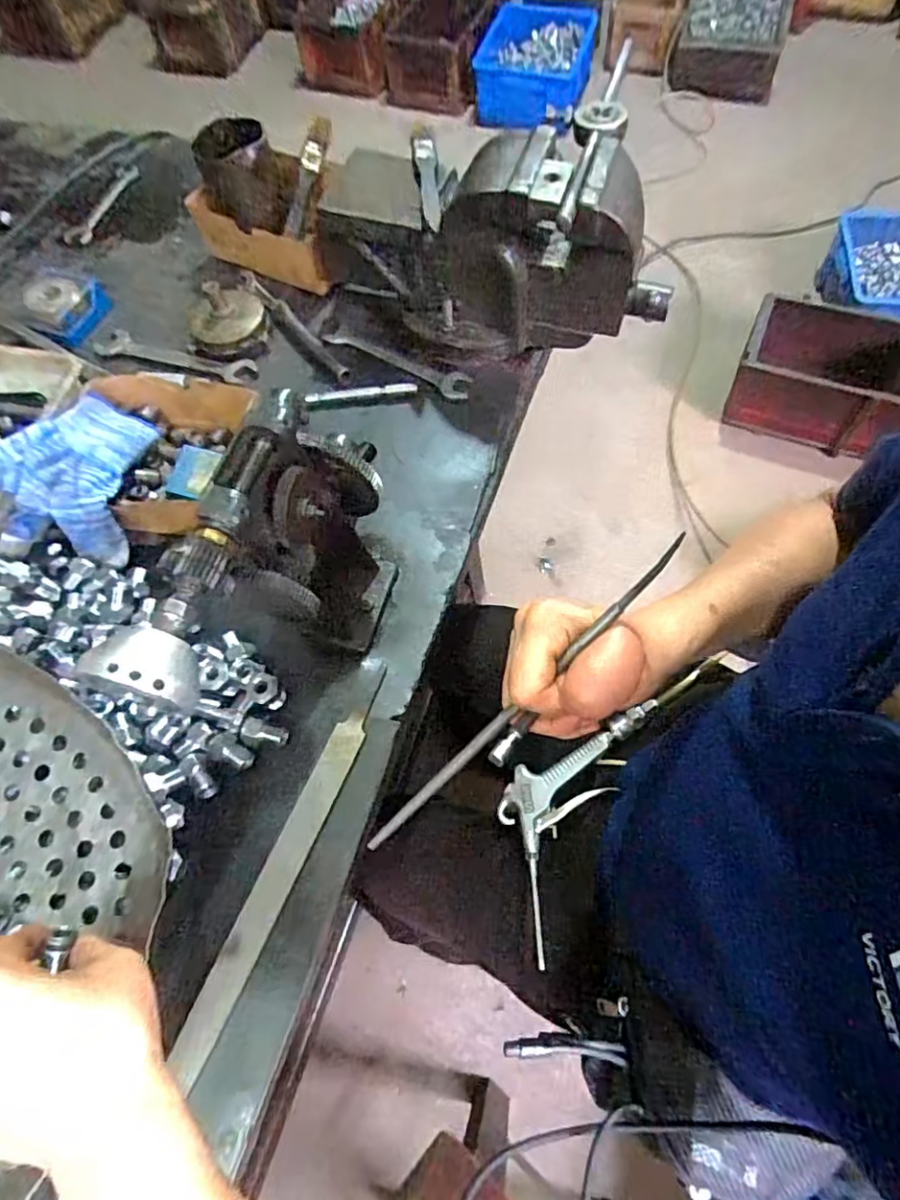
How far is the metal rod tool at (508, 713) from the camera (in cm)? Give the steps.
Opposite edges: (369, 851), (685, 538)
Real size across the line of sight ≈ 22.6 cm
Apparent size = √((685 - 369)² + (851 - 538)²) = 445 px
Focal length ≈ 580 px
Depth = focal length · real size / apparent size = 580 · 22.6 / 445 = 29.5 cm
